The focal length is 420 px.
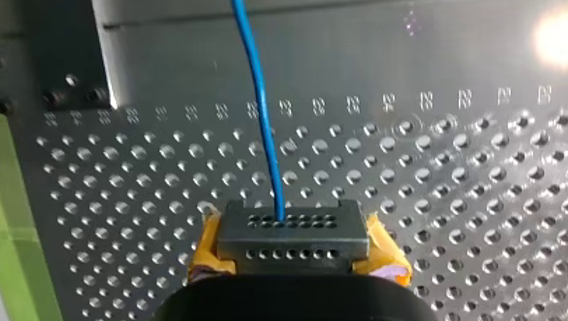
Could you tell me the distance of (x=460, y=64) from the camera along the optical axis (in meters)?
0.228

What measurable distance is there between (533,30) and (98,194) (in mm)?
283

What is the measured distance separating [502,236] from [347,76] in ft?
0.437

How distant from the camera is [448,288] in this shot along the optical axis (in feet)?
0.876

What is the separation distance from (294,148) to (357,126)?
0.133 feet

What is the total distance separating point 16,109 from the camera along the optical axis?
286mm

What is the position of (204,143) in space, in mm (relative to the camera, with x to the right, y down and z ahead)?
(-50, -11, 268)

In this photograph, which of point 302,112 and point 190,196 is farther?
point 190,196

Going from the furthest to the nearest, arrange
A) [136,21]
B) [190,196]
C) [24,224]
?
[24,224] → [190,196] → [136,21]

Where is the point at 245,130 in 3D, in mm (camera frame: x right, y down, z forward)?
(-24, -19, 261)

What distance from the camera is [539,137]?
23.2 cm

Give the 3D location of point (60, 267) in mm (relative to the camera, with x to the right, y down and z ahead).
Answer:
(-170, 81, 320)

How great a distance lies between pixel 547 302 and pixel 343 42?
0.661 ft

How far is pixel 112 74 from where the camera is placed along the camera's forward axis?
0.867ft

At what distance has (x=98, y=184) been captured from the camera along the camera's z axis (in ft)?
0.957

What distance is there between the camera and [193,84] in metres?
0.259

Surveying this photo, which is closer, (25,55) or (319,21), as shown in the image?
(319,21)

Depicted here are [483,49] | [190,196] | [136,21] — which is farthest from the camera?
[190,196]

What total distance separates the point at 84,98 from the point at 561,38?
10.75 inches

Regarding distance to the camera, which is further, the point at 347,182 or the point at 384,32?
the point at 347,182

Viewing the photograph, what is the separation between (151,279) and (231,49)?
0.580ft

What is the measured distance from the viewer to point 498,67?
0.738ft

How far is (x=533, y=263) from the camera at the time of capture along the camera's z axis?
25.2 centimetres
